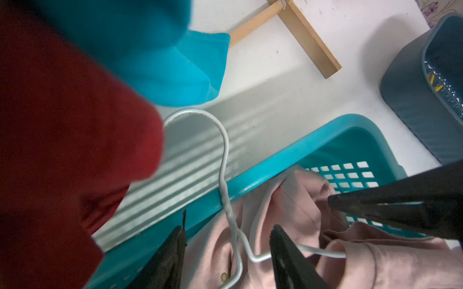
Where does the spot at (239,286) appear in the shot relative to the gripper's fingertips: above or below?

In the shot, the spot at (239,286) is below the gripper's fingertips.

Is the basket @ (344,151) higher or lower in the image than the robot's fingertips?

In the image, the basket @ (344,151) appears higher than the robot's fingertips.

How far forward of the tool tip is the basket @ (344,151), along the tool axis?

I'd say 83 mm.

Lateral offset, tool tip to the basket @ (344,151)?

120 mm right or so.

